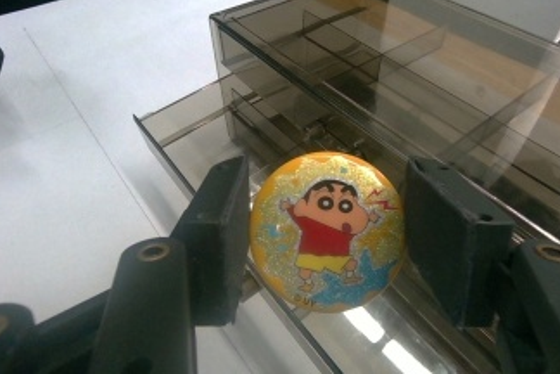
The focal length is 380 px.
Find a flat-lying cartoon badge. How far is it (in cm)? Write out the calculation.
Position in the image: (327, 232)
Edges: (327, 153), (327, 310)
Apparent span = 310 - 153 = 157 px
Physical span: about 3.6 cm
Depth = focal length * physical span / apparent span = 380 * 3.6 / 157 = 8.7 cm
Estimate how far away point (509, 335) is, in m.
0.066
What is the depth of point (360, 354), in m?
0.192
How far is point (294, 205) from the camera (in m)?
0.086
